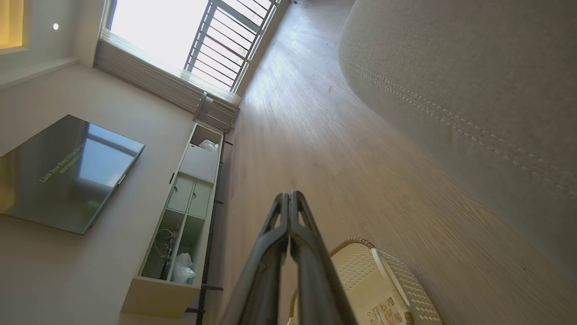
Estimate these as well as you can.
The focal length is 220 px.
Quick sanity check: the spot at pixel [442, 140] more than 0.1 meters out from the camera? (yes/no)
yes
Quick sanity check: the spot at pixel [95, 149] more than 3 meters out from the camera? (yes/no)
no
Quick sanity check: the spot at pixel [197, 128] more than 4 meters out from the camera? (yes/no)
no
